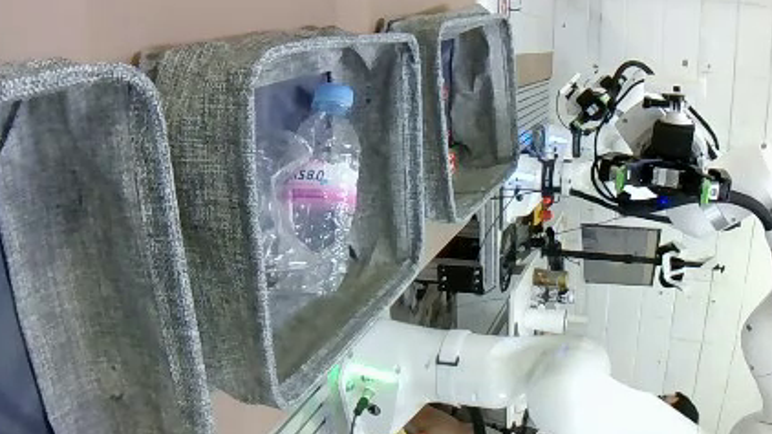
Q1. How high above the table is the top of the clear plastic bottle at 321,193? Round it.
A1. 5 cm

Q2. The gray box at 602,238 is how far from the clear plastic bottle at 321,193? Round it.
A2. 210 cm

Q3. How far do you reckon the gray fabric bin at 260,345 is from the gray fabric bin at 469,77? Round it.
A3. 62 cm

